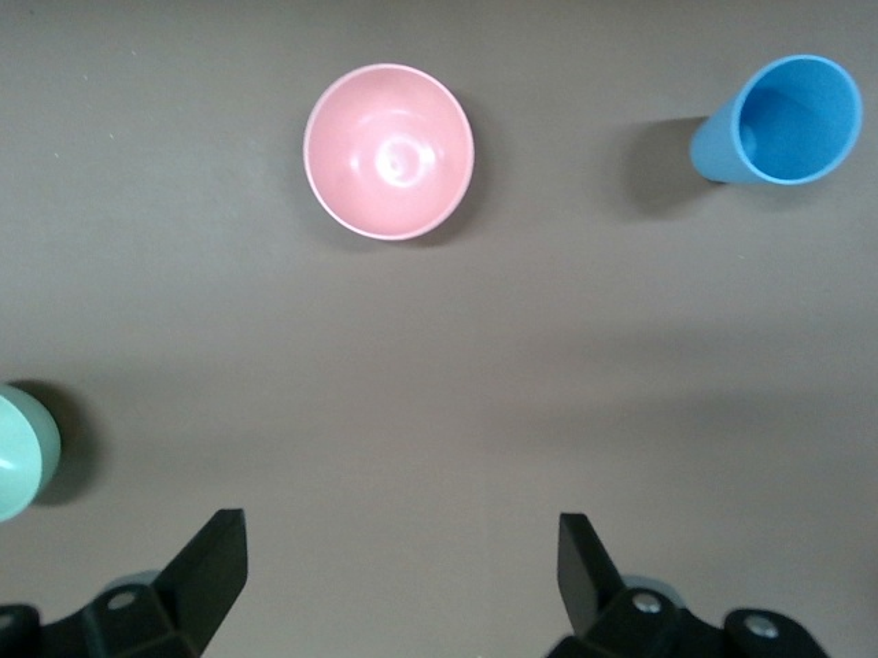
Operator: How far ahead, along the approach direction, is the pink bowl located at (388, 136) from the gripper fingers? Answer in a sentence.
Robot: The forward distance from the fingertips along the gripper's pointing direction to the pink bowl located at (388, 136) is 0.323 m.
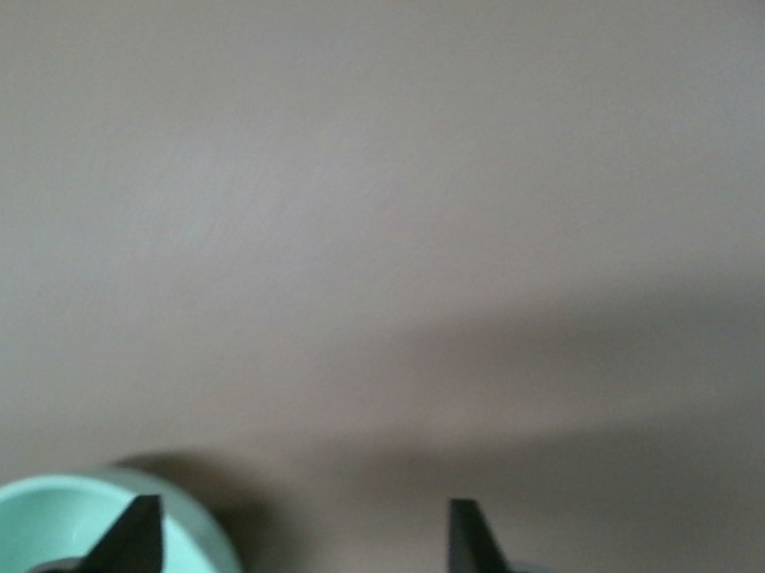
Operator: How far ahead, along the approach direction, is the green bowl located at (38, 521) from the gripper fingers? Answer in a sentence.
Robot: The forward distance from the fingertips along the gripper's pointing direction to the green bowl located at (38, 521) is 0.086 m.
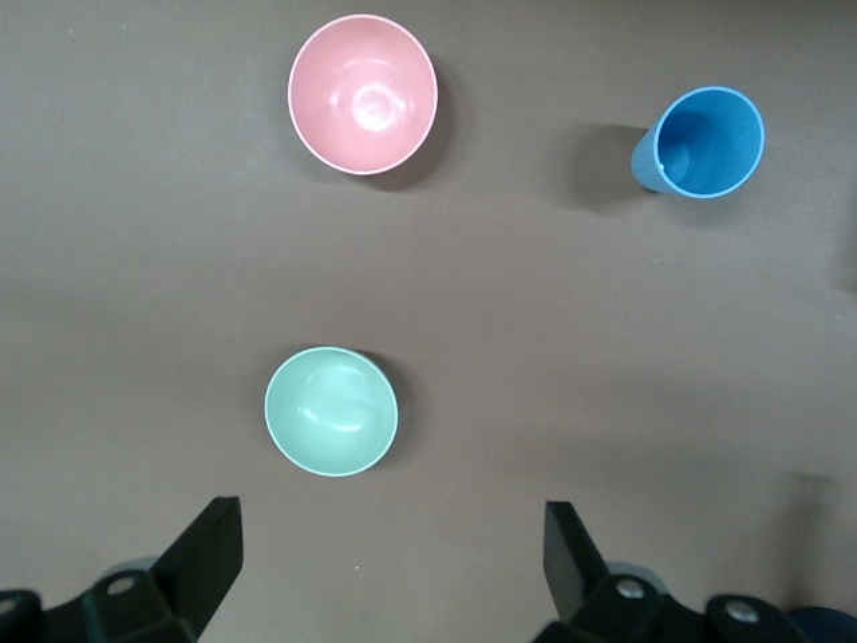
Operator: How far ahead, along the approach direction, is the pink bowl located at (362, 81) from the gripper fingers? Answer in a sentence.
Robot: The forward distance from the fingertips along the gripper's pointing direction to the pink bowl located at (362, 81) is 0.366 m.
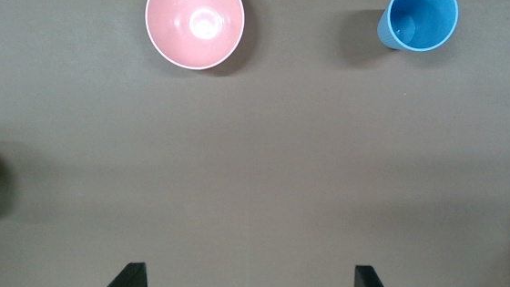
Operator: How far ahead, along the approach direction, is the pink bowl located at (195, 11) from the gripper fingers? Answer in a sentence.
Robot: The forward distance from the fingertips along the gripper's pointing direction to the pink bowl located at (195, 11) is 0.378 m.
